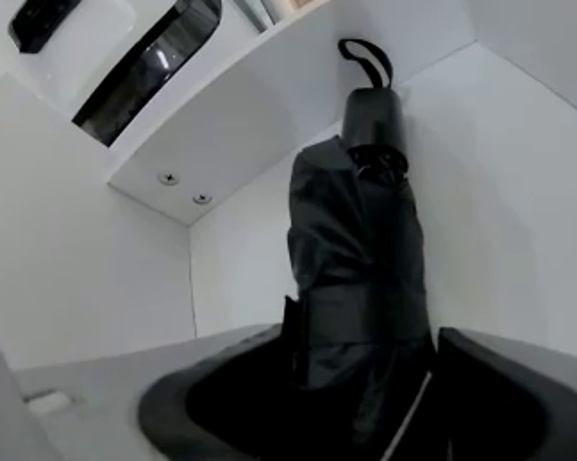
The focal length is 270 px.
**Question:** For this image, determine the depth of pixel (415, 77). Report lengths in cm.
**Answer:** 16.3cm.

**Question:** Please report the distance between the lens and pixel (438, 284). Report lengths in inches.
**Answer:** 4.6in.

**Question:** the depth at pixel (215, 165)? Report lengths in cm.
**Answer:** 20.6cm.

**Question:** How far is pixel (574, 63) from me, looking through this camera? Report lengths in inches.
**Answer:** 2.7in.

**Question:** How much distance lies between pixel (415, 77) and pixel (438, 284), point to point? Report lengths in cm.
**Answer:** 15.0cm.

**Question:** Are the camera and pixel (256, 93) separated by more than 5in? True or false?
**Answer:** True.

